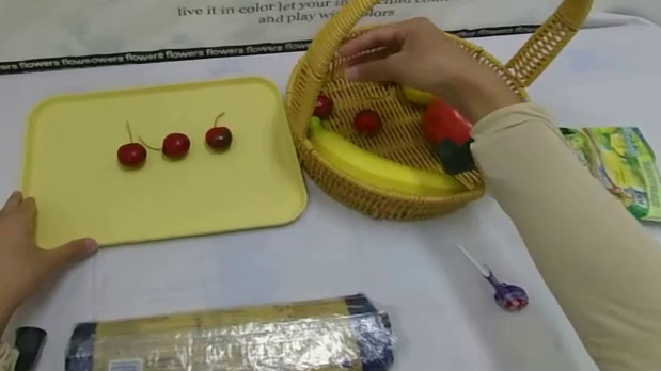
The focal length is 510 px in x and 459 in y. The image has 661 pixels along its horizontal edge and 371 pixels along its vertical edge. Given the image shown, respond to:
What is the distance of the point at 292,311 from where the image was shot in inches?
19.17

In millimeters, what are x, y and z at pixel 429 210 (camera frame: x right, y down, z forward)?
(92, 24, 530)

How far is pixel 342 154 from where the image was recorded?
0.55 meters

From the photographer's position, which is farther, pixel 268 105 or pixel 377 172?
pixel 268 105

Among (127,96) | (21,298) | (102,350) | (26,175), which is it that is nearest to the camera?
(21,298)

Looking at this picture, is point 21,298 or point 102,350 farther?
point 102,350

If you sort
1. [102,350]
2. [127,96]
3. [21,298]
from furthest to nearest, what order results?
[127,96], [102,350], [21,298]

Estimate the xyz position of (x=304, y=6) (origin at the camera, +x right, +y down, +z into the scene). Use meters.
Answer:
(-0.031, -0.252, 0.635)

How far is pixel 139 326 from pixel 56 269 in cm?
9.7

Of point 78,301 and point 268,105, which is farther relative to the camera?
point 268,105

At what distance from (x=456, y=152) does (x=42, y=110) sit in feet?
1.50

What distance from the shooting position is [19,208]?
1.555ft

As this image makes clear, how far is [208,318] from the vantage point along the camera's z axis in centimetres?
47.4

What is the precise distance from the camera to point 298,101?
0.48 metres

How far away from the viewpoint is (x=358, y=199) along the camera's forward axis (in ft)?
1.75

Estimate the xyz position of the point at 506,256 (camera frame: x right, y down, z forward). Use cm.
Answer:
(16.8, 7.3, 56.1)

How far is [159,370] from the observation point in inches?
17.37

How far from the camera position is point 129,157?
0.55 metres

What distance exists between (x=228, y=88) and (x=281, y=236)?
0.687 ft

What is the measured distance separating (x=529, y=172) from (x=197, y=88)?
0.38 m

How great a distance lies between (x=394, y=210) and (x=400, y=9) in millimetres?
315

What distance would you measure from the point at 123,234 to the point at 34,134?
0.578ft

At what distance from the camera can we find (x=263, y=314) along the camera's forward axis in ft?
1.58
